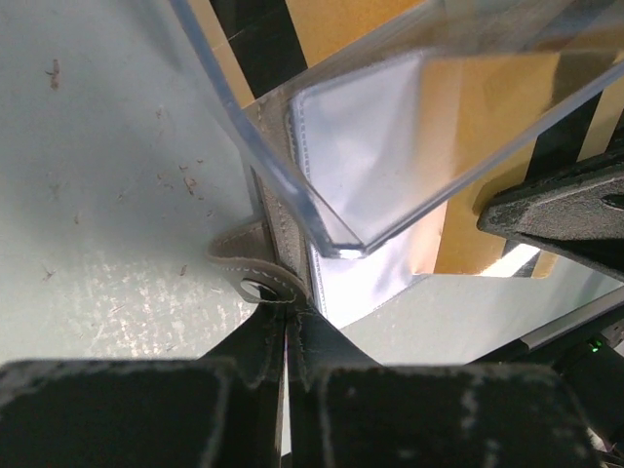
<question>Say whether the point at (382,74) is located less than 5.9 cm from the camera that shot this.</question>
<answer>No.</answer>
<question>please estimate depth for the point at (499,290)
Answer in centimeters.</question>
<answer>Roughly 24.6 cm.</answer>
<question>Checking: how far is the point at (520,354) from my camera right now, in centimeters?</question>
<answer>Roughly 32.5 cm.</answer>
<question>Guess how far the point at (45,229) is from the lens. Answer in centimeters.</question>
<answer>Roughly 9.7 cm.</answer>
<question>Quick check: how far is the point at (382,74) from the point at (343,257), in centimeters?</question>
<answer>Roughly 5.9 cm.</answer>
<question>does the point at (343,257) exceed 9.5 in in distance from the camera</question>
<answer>No.</answer>
